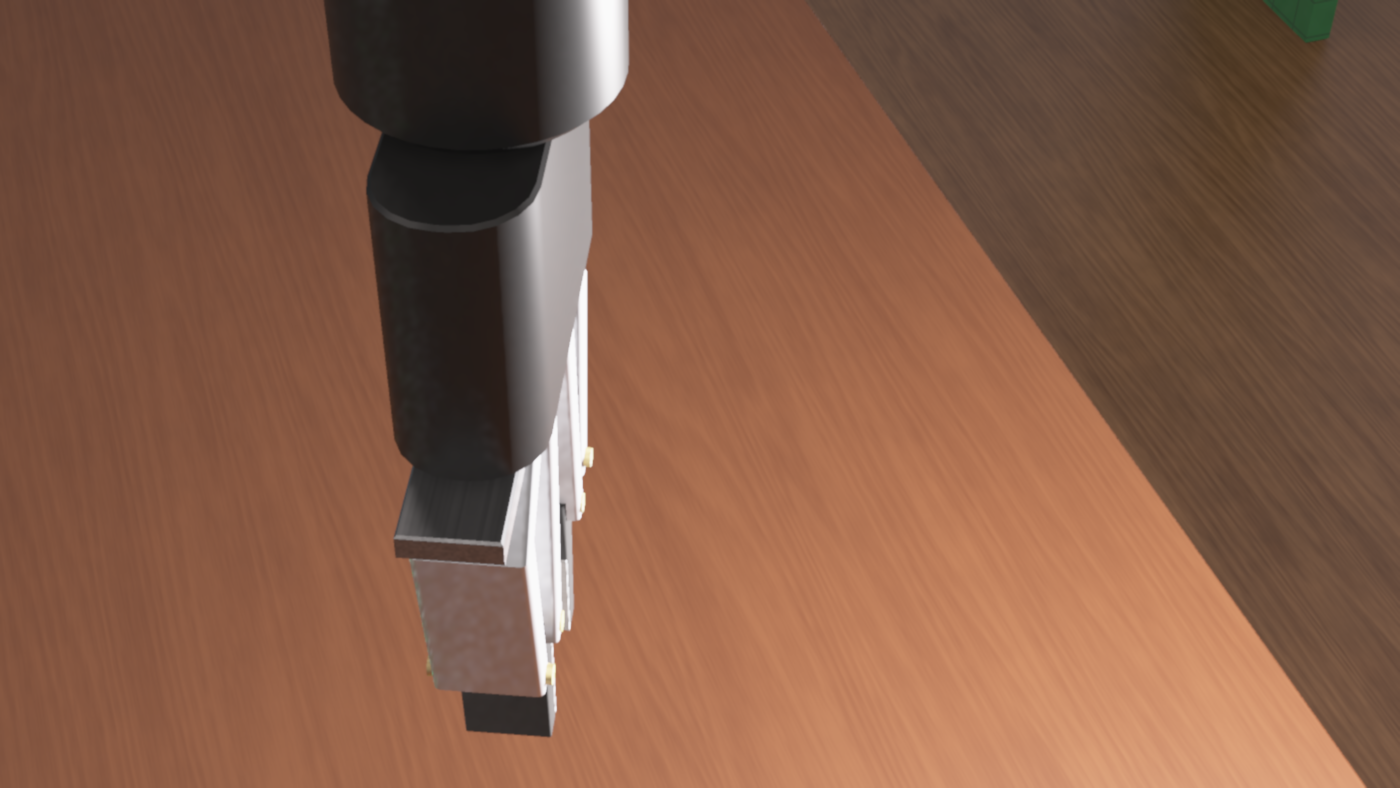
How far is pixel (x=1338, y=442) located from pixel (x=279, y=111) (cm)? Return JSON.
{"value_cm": 127}

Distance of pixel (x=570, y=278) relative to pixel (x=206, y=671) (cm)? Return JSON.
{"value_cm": 61}

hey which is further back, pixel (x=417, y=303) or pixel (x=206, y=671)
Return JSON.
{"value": "pixel (x=206, y=671)"}

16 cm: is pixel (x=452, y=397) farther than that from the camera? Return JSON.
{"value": true}

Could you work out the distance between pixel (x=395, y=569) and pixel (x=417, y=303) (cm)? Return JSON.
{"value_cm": 67}

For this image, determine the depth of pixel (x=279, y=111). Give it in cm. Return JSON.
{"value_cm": 132}

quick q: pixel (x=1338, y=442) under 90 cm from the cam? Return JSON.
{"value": false}

